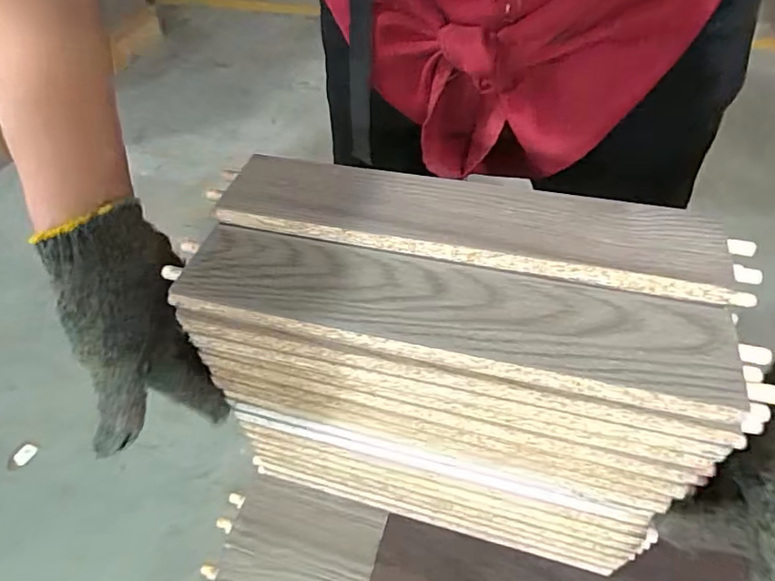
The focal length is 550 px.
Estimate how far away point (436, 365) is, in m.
0.32
